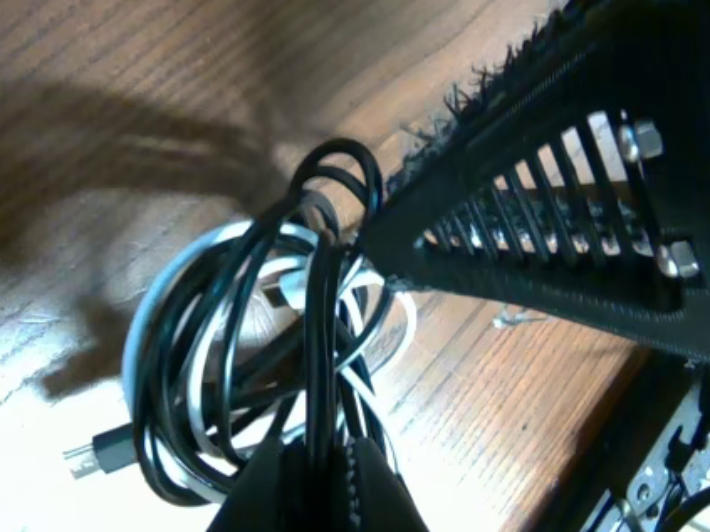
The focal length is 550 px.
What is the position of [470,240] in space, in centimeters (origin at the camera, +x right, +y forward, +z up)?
(2.4, 11.4, 0.5)

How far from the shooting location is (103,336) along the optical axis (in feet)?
0.472

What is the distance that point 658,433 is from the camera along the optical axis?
0.939 feet

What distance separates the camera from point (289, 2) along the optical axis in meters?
0.163

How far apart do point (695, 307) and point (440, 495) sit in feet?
0.579

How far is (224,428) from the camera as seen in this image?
12.5 cm

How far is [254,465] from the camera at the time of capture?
0.079 metres

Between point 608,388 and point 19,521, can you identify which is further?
point 608,388

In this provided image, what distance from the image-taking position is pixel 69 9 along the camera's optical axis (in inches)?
5.06

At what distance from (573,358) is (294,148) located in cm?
18.8

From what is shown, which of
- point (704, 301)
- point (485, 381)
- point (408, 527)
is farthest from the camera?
point (485, 381)

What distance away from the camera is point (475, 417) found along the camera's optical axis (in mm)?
242

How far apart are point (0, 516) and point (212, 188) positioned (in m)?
0.104

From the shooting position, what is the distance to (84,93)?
5.24 inches

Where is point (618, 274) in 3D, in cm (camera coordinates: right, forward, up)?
(4.6, 9.8, -0.2)

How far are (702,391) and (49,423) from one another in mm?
314

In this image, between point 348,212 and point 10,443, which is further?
point 348,212

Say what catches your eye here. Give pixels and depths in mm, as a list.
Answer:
- small plug (99, 455): 139 mm
